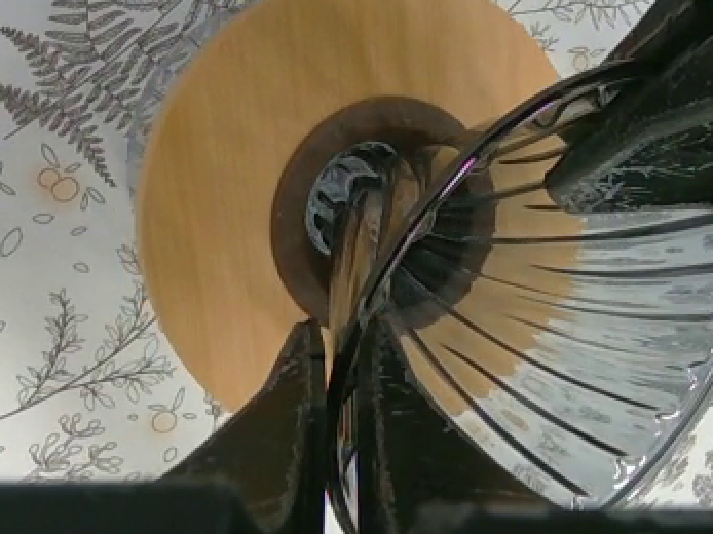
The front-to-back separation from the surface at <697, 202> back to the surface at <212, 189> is 3 centimeters.
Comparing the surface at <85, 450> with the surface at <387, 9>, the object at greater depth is the surface at <85, 450>.
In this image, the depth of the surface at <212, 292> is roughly 19 centimeters.
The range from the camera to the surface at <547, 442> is 21 centimeters.
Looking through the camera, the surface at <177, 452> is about 31 centimeters away.
